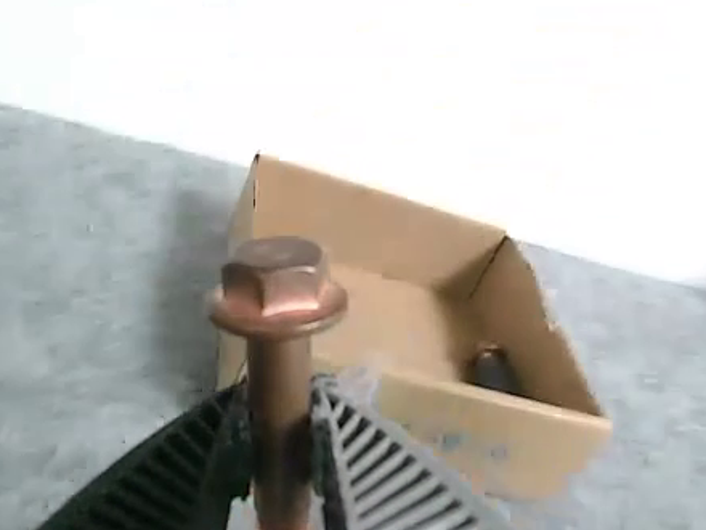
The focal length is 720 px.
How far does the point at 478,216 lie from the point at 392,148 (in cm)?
8.8

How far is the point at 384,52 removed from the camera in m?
0.448

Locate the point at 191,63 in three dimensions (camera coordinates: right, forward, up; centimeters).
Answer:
(-9.6, 42.9, 11.9)

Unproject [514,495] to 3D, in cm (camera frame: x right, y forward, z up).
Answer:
(6.9, 31.1, -9.8)

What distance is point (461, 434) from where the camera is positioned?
11.28 inches

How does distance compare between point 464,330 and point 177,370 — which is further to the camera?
point 464,330

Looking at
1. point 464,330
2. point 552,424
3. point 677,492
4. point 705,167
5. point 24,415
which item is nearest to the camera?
point 24,415

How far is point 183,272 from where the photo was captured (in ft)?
1.163

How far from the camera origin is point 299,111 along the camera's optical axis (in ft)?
1.504

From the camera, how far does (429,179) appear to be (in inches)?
19.87

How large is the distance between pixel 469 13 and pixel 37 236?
0.282 meters

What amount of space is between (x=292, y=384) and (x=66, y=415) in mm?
173

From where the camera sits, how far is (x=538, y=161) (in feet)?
1.691

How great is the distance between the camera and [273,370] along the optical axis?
0.371 ft

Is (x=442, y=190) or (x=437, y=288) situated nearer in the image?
(x=437, y=288)

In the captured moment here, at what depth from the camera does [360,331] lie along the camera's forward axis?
1.206 feet

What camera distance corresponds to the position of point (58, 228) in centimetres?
34.4

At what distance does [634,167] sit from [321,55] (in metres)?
0.247

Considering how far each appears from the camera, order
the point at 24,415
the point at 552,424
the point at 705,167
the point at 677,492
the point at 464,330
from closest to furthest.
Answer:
1. the point at 24,415
2. the point at 552,424
3. the point at 677,492
4. the point at 464,330
5. the point at 705,167

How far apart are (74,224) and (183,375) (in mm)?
110

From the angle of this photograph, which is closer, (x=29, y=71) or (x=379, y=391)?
(x=379, y=391)

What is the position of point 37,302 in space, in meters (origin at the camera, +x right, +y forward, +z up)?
(-0.133, 0.297, -0.016)

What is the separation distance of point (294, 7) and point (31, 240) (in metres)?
0.202
